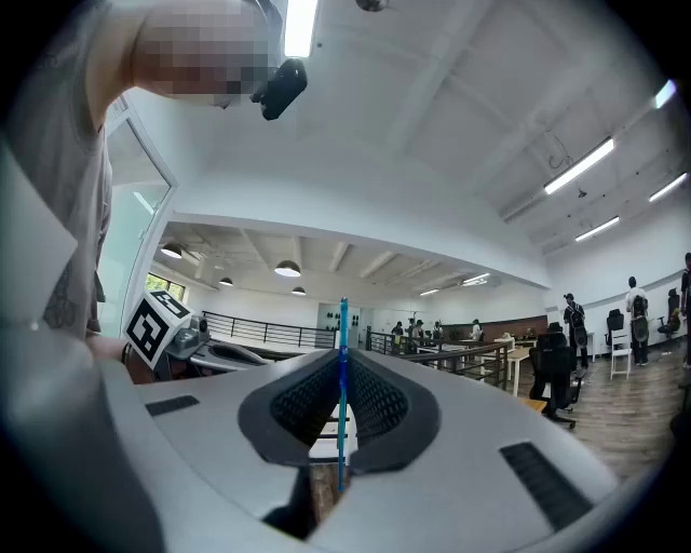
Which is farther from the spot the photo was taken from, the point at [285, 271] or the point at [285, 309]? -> point at [285, 309]
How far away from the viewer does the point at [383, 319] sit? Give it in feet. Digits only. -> 19.9
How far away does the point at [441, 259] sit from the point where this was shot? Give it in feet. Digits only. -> 6.5
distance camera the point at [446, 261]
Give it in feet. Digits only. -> 6.6
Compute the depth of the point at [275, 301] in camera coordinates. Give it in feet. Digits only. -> 20.6
